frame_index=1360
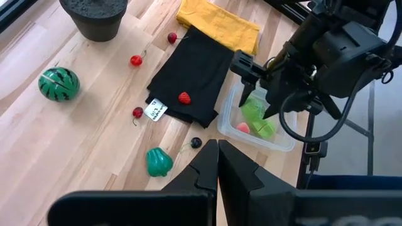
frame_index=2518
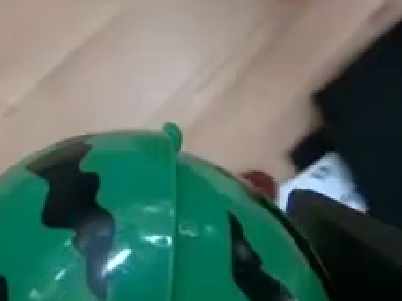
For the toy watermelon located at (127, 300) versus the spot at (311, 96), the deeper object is the spot at (311, 96).
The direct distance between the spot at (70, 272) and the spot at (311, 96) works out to 10.6 inches.
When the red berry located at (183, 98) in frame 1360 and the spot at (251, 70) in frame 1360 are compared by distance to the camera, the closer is the spot at (251, 70) in frame 1360.
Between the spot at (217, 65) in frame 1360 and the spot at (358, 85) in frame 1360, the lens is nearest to the spot at (358, 85) in frame 1360.
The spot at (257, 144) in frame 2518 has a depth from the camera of 12.3 inches.
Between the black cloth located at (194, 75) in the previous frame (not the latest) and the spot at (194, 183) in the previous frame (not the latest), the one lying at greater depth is the black cloth located at (194, 75) in the previous frame (not the latest).
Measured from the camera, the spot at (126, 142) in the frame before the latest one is 16.1 inches away.
